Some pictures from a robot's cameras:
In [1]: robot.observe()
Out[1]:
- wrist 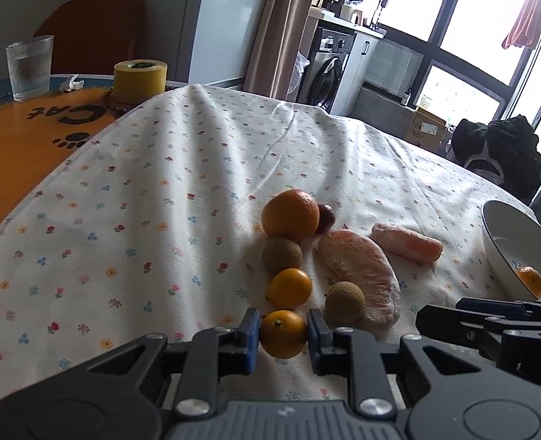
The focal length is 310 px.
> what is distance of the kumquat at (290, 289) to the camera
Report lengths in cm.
18.5
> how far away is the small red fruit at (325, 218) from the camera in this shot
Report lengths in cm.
24.8
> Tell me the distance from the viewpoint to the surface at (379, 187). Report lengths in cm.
34.8
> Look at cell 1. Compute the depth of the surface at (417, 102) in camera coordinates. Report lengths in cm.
247.9
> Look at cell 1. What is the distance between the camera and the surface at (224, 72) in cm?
101.9
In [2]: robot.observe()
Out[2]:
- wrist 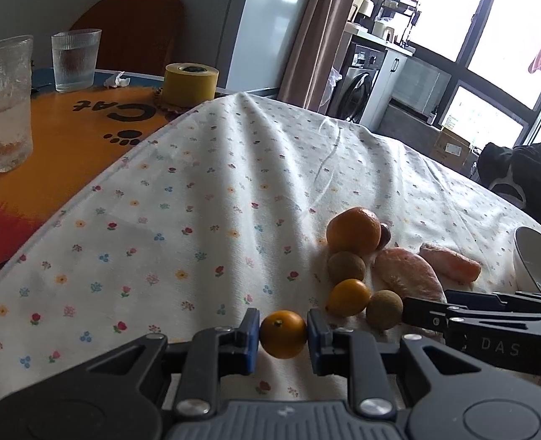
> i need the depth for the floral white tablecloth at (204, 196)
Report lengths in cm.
25.1
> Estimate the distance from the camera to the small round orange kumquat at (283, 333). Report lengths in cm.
13.1
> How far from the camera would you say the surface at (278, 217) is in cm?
26.0
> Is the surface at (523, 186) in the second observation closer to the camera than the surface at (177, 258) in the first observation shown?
no
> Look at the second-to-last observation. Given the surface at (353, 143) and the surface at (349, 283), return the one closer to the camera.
surface at (349, 283)
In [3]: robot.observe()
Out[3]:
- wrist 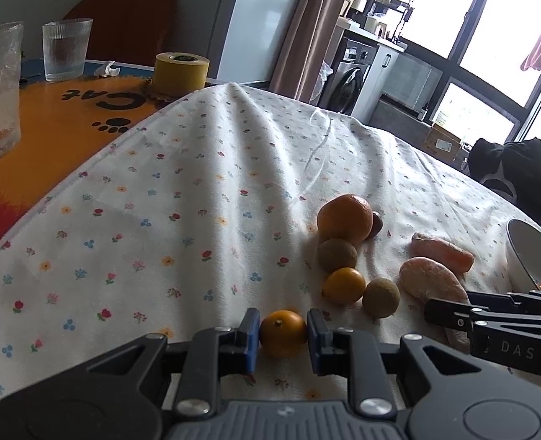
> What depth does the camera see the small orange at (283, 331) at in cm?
13.4
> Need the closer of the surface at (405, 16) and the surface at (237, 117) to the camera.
surface at (237, 117)
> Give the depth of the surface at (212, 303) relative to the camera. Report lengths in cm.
16.8
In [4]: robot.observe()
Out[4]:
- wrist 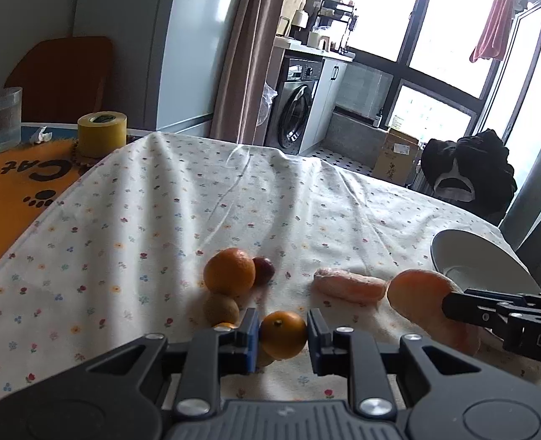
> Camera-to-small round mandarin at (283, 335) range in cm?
13.1
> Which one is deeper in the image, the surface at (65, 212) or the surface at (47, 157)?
surface at (47, 157)
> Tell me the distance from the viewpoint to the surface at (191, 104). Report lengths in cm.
104.2
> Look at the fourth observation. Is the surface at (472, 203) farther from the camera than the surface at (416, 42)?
no
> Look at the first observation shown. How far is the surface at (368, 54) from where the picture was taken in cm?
225.6
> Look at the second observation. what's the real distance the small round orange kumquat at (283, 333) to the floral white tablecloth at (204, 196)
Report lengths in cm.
15.0
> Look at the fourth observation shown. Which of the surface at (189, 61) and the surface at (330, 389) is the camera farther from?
surface at (189, 61)
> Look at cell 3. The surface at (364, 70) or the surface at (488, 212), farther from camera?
surface at (364, 70)
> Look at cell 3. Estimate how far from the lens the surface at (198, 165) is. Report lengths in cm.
25.8
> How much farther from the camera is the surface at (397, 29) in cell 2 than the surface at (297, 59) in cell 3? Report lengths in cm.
105.9
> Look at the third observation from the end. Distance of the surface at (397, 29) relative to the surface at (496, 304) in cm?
279.3
